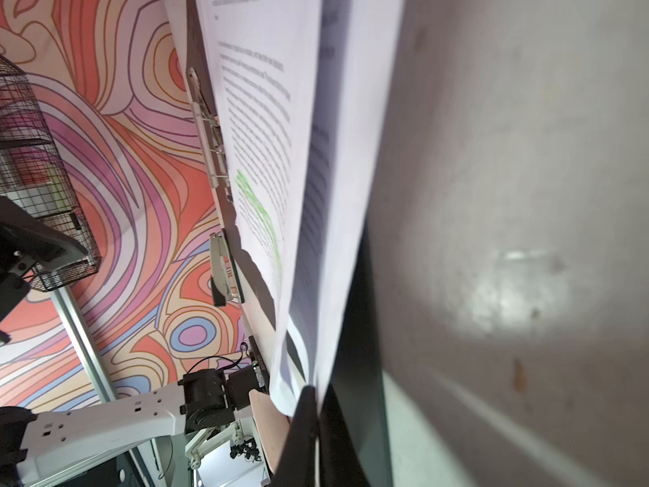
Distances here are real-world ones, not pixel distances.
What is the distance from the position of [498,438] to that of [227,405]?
0.520 meters

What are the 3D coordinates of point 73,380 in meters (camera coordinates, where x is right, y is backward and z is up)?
(-0.625, -0.656, -0.319)

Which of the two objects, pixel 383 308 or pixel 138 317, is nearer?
pixel 383 308

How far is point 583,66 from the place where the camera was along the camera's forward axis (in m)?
0.032

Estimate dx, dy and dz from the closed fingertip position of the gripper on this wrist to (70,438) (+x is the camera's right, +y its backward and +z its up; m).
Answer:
(-0.343, -0.266, -0.200)

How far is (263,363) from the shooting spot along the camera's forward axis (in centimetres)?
52.2

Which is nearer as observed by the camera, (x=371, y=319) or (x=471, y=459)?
(x=471, y=459)

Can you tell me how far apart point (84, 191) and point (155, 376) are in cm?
48.6

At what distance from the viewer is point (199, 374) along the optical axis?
486 millimetres

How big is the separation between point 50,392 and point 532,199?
0.984m

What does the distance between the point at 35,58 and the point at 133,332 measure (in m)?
0.593

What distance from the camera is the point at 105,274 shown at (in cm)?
64.2

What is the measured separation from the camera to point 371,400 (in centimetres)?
10.8

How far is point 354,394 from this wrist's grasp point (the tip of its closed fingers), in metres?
0.038

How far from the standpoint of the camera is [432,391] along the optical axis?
0.239 feet

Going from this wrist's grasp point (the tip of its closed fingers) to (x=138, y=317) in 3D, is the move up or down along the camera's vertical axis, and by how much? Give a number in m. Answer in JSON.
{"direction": "down", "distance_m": 0.130}

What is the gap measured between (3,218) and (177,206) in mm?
506

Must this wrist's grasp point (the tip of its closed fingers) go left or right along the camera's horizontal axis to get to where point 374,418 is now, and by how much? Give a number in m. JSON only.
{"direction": "right", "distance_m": 0.025}

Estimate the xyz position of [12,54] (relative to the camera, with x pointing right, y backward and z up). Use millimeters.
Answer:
(-599, -499, 341)

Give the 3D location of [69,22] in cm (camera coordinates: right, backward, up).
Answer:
(-51.0, -52.5, 41.6)

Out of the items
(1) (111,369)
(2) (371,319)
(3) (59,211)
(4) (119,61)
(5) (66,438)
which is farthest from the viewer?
(1) (111,369)

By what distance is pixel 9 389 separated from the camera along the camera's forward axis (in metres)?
0.602

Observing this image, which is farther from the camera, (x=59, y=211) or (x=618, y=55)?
(x=59, y=211)

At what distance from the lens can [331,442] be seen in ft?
0.221

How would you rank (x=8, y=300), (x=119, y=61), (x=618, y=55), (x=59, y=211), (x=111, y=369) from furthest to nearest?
(x=111, y=369)
(x=119, y=61)
(x=59, y=211)
(x=8, y=300)
(x=618, y=55)

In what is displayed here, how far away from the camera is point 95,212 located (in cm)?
61.0

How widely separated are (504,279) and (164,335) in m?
0.860
